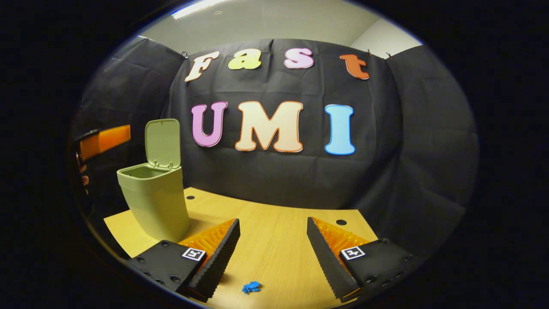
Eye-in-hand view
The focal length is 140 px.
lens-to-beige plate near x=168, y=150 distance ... beige plate not found
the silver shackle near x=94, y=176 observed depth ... no silver shackle visible
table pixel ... x=279, y=257
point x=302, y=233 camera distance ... 472 mm
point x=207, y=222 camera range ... 472 mm
